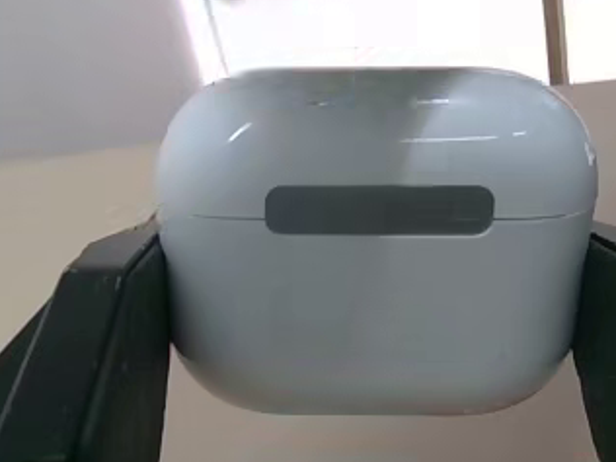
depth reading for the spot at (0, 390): 66 mm
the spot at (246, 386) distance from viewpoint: 94 mm
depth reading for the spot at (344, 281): 89 mm
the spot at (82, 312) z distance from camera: 74 mm
